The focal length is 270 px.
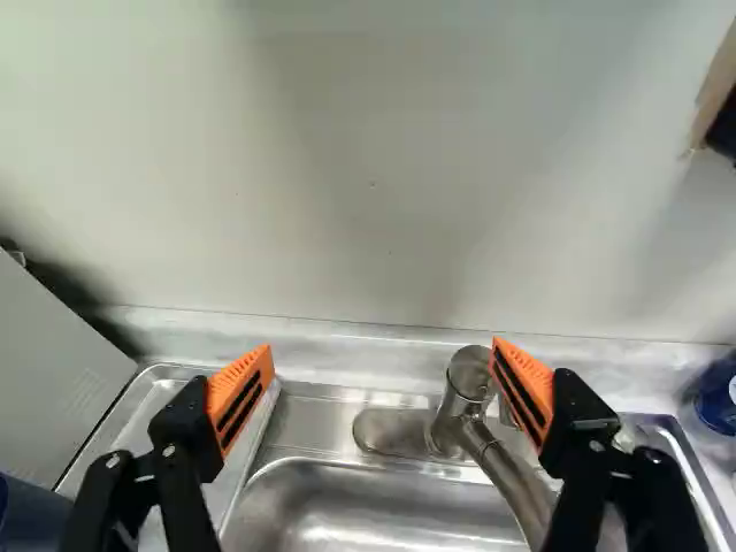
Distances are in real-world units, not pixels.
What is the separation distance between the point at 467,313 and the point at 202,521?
0.32 metres

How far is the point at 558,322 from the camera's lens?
350mm

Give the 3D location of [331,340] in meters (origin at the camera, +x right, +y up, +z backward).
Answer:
(-0.067, -0.076, -0.394)

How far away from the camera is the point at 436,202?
0.25m

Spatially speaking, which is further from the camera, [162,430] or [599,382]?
[599,382]

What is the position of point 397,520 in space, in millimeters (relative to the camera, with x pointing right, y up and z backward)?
(30, -380, -447)

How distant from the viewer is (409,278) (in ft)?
1.07

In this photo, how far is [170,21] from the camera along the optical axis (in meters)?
0.18

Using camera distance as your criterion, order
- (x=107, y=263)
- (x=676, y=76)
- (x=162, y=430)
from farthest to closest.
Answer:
(x=107, y=263) > (x=676, y=76) > (x=162, y=430)

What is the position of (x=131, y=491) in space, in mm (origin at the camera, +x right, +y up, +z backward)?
(-93, -77, -101)

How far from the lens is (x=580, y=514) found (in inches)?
3.27

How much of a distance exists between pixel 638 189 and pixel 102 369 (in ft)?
2.11

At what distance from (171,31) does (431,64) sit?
7.18 inches

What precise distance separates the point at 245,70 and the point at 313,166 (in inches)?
3.09

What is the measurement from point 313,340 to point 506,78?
1.166ft

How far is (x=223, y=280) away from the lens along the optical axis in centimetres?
36.7

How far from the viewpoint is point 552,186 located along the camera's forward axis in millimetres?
232

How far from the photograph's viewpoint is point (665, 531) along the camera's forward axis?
7.7 cm

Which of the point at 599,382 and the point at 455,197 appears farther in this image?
the point at 599,382

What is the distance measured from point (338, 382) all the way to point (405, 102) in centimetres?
37.8

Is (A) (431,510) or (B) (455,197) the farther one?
(A) (431,510)

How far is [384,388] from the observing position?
1.395 feet

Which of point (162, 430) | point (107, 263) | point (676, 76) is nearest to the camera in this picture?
point (162, 430)
